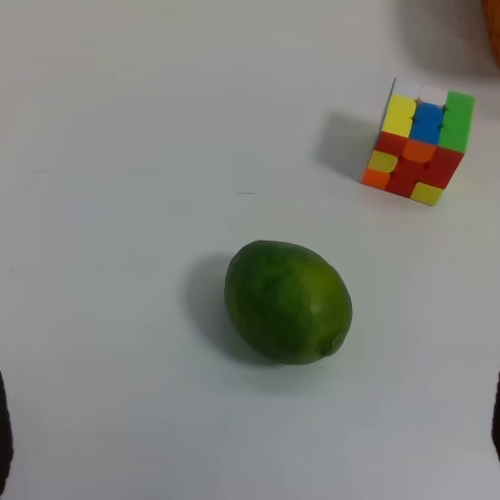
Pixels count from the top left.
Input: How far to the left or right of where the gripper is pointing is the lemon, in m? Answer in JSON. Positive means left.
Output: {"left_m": -0.021}
